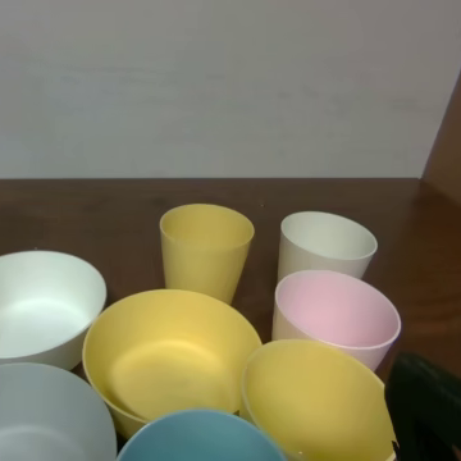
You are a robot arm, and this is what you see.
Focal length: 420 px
If the gripper slid straight sideways into the pink cup at (334,311), which side of the pink cup at (334,311), as the camera sees it, would not take the hit, right or left?
A: right
B: left
Answer:
A
In a mirrored copy of this image, which would be further right, the light blue cup at (195,434) or the pink cup at (334,311)?
A: the pink cup
B: the light blue cup
Answer:
B
Which side edge of the image is the white bowl at (22,305) not close to, right or left?
A: left
B: right
Answer:
B
